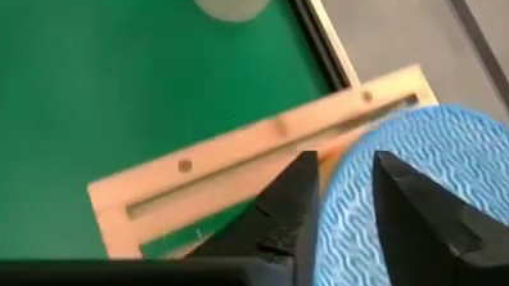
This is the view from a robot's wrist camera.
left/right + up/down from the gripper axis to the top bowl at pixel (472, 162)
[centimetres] The alignment correction needed for the top bowl at pixel (472, 162) in the gripper's frame is 5.8cm to the right and 3.2cm down.
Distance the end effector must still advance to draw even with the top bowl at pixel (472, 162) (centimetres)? The gripper's remaining advance to be level with the top bowl at pixel (472, 162) is 6.8cm.
